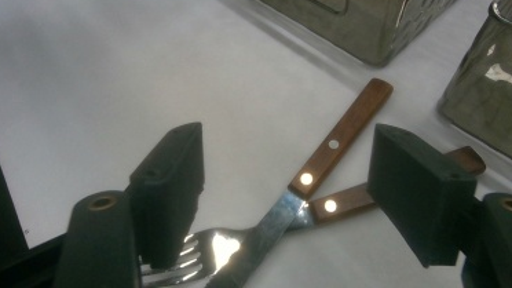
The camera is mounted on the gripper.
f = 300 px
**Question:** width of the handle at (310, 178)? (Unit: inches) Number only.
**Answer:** 0.5

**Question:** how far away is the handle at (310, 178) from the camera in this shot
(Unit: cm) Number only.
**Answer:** 16.9

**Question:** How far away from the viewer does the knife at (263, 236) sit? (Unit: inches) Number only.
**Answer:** 6.3

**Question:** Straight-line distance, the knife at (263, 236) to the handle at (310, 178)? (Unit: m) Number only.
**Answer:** 0.041

